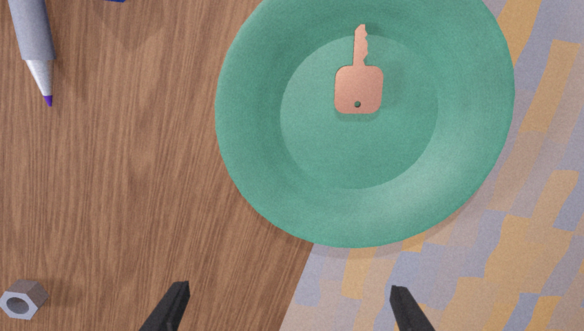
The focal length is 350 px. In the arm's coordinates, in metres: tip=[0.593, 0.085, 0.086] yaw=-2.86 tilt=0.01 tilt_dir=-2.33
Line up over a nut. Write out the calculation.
Nut: at (27, 293)
Spot straight below the gripper: (291, 162)
Offset right in the picture: about -0.193 m
Offset up in the picture: about -0.107 m
Picture right, in the arm's axes = (cos(yaw), sin(yaw)) = (cos(-2.86), sin(-2.86)) = (-0.961, -0.278)
Picture up, in the arm's axes = (-sin(yaw), cos(yaw)) = (0.278, -0.961)
Move = offset right * picture right + offset up * picture up = -0.193 * (-0.961, -0.278) + (-0.107) * (0.278, -0.961) = (0.156, 0.156) m
Target = tip + move = (0.593, 0.085) + (0.156, 0.156) = (0.749, 0.241) m
Length of the move = sqrt(0.156^2 + 0.156^2) = 0.221 m
Lined up already (within 0.02 m)? 0.221 >= 0.02, so no
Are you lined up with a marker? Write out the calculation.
Marker: at (35, 42)
Spot straight below the gripper: (291, 162)
Offset right in the picture: about -0.141 m
Offset up in the picture: about 0.071 m
Picture right, in the arm's axes = (cos(yaw), sin(yaw)) = (cos(-2.86), sin(-2.86)) = (-0.961, -0.278)
Picture up, in the arm's axes = (-sin(yaw), cos(yaw)) = (0.278, -0.961)
Move = offset right * picture right + offset up * picture up = -0.141 * (-0.961, -0.278) + 0.071 * (0.278, -0.961) = (0.155, -0.029) m
Target = tip + move = (0.593, 0.085) + (0.155, -0.029) = (0.748, 0.056) m
Length of the move = sqrt(0.155^2 + (-0.029)^2) = 0.158 m
Lined up (within 0.02 m)? 0.158 >= 0.02, so no
